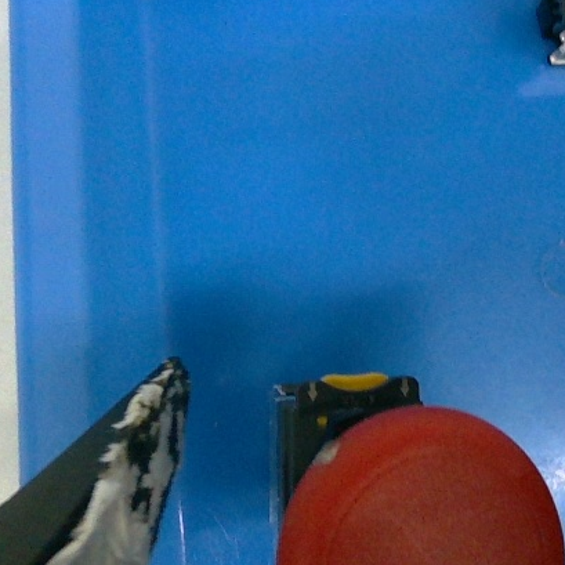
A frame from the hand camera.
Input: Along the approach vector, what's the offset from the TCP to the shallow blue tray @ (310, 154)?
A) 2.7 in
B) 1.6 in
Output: A
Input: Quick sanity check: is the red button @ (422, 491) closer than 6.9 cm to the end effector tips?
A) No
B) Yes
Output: B
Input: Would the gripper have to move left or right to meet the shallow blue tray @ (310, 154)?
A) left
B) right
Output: A
